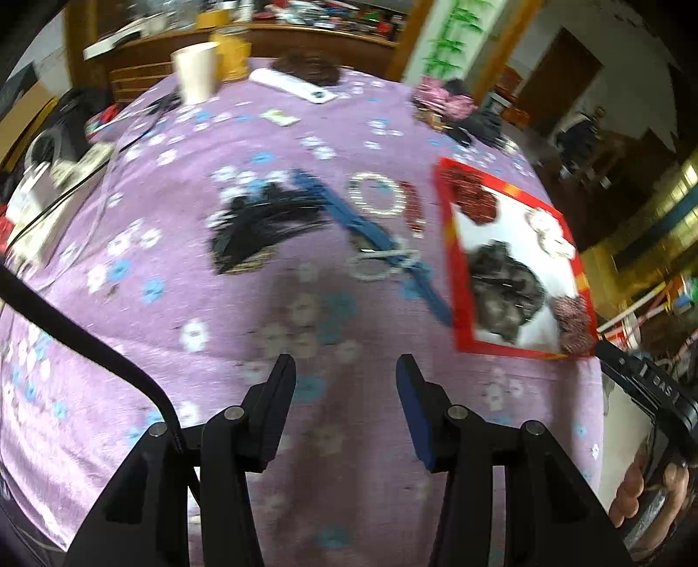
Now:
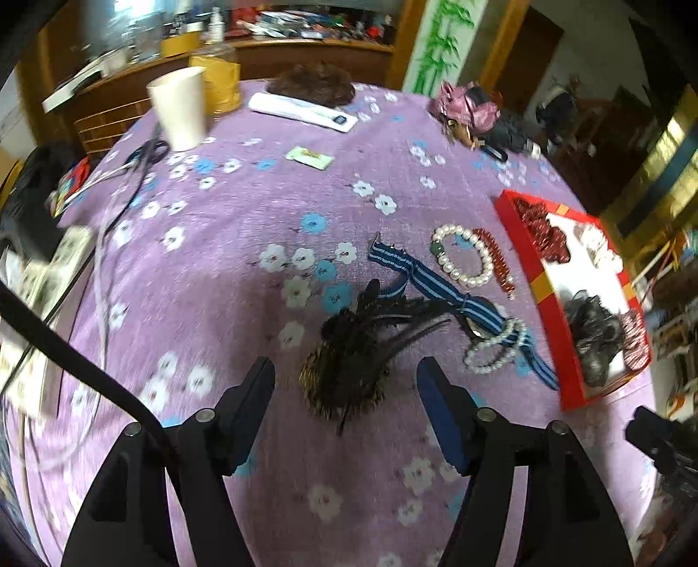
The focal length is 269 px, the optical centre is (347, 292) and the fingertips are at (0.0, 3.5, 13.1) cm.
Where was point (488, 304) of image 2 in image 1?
[381, 229]
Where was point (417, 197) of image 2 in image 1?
[353, 152]
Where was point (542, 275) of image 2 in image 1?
[450, 220]
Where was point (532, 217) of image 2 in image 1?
[456, 176]
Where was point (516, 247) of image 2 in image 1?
[440, 203]
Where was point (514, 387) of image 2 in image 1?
[397, 305]
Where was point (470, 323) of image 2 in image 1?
[356, 237]
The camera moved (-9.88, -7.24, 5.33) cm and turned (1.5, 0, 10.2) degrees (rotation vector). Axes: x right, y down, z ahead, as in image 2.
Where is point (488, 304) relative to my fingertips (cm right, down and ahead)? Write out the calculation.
In image 1: (381, 229)
Lens distortion: too large to triangulate
Estimated depth ≈ 20.7 cm
Right of the camera ≈ 12.1 cm
Down from the camera ≈ 1.0 cm
Offset = (right, down, depth) - fingertips = (12.1, 1.0, 20.7) - (0.0, 3.5, 13.1) = (12.1, -2.5, 7.6) cm
Between the fingers? no
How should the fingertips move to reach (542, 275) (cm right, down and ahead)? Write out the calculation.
In image 1: (450, 220)
Lens distortion: too large to triangulate
Estimated depth ≈ 22.1 cm
Right of the camera ≈ 20.0 cm
Down from the camera ≈ -1.7 cm
Offset = (right, down, depth) - fingertips = (20.0, -1.7, 22.1) - (0.0, 3.5, 13.1) = (20.0, -5.2, 9.0) cm
Between the fingers? no
